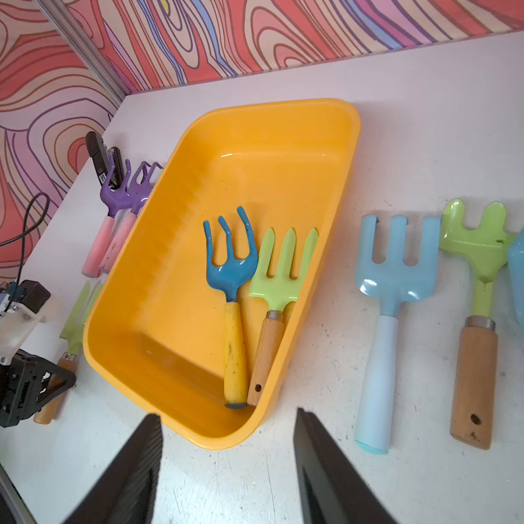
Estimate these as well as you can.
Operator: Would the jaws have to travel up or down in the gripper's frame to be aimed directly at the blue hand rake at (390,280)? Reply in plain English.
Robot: The gripper should go down.
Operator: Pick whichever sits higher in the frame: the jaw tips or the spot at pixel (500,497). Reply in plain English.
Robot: The jaw tips are higher in the frame.
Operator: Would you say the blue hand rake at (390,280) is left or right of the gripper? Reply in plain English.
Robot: Right for the blue hand rake at (390,280).
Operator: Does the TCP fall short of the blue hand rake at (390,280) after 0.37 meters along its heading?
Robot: nope
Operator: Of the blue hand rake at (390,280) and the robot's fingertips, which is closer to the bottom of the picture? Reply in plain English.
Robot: The robot's fingertips are closer to the bottom edge than the blue hand rake at (390,280).
